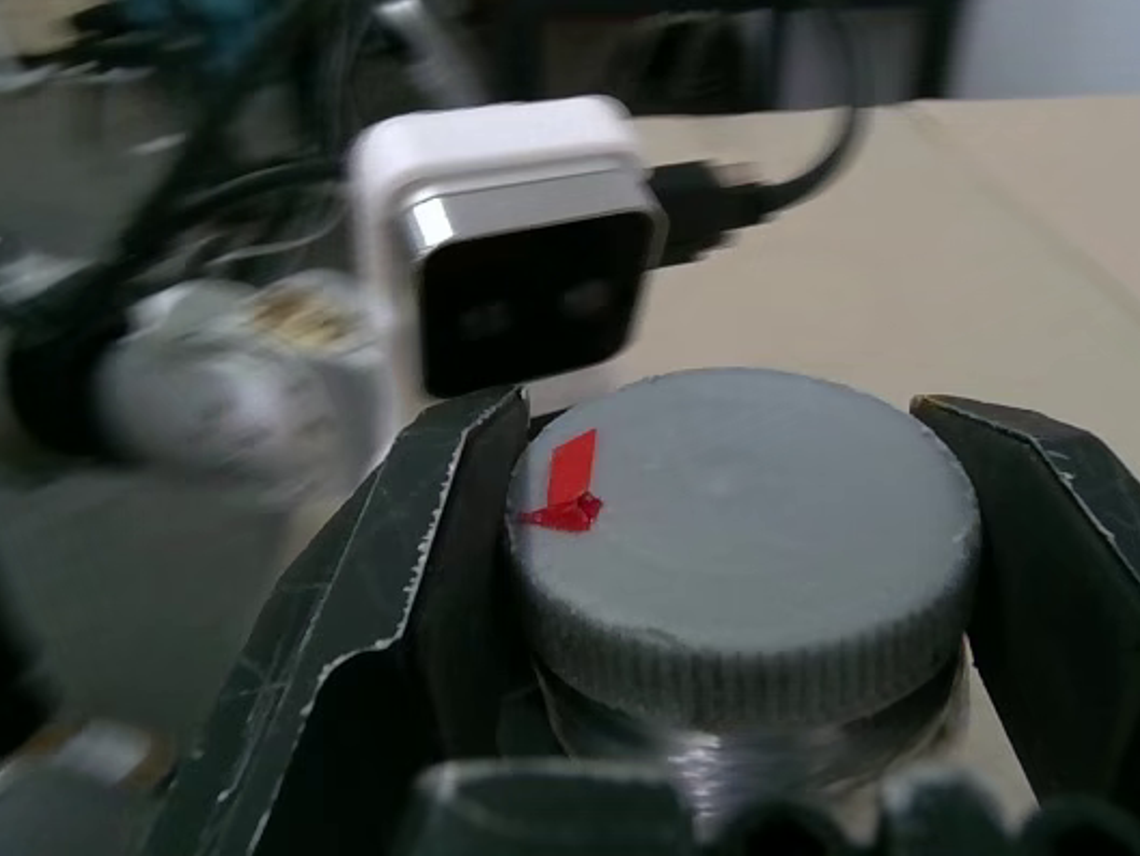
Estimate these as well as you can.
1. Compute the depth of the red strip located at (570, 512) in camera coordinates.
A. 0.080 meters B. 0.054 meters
A
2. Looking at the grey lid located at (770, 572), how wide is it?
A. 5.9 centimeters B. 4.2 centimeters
B
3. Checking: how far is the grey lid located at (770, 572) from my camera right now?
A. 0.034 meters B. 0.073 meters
B
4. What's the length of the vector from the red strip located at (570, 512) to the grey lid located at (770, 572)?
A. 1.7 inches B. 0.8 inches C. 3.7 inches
B
